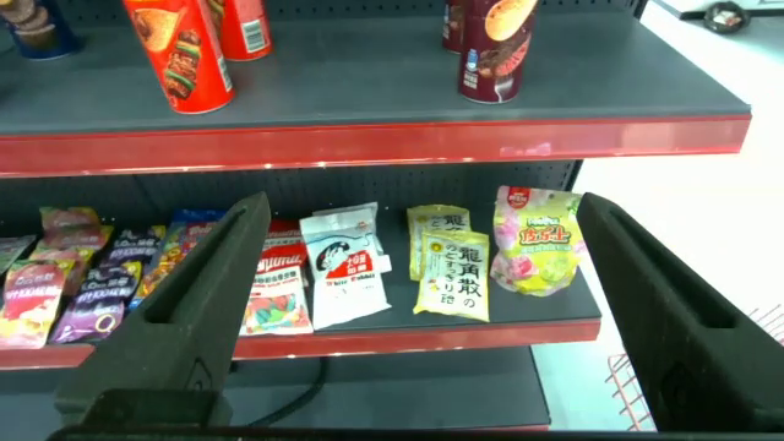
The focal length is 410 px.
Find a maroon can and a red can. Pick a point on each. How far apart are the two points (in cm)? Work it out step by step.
Maroon can: at (499, 18), depth: about 37.6 cm
Red can: at (175, 31), depth: about 36.1 cm
Offset in the image plane: about 29.5 cm
Depth offset = 37.6 - 36.1 = 1.5 cm
Distance = sqrt(offset in the image plane^2 + depth offset^2) = sqrt(29.5^2 + 1.5^2) = 29.5 cm
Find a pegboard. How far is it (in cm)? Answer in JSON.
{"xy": [137, 200], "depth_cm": 86.5}
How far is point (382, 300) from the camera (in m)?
0.74
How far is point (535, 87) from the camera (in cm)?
45.4
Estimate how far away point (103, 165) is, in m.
0.41
